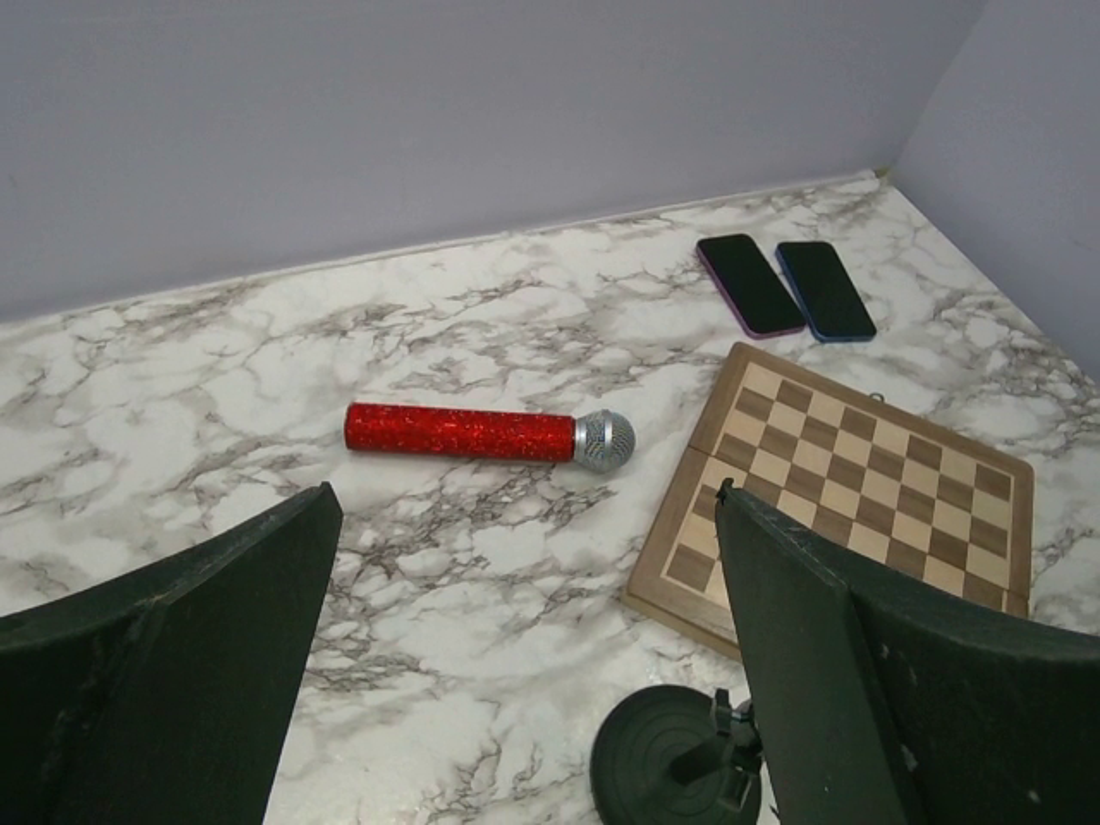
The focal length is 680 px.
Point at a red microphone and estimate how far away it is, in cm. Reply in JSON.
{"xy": [597, 439], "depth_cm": 53.7}
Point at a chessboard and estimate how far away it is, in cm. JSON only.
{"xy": [891, 485], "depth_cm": 57.0}
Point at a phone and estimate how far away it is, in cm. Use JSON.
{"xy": [734, 262], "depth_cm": 74.2}
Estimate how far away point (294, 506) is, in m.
0.132
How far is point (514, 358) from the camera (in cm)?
63.7
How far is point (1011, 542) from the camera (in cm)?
55.0
